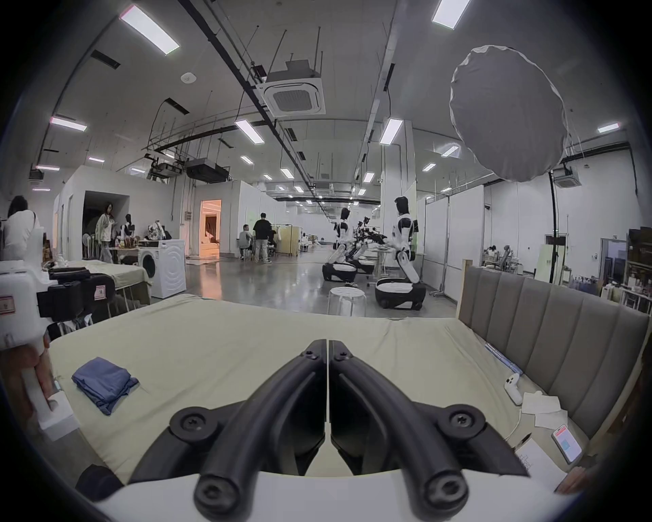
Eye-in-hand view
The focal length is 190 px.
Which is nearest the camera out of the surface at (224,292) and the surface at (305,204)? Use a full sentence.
In this photo, of the surface at (224,292) and the surface at (305,204), the one closer to the camera is the surface at (224,292).
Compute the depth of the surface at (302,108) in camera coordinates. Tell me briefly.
The surface at (302,108) is at a depth of 9.2 ft.
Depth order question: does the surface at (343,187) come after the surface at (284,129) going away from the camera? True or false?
true
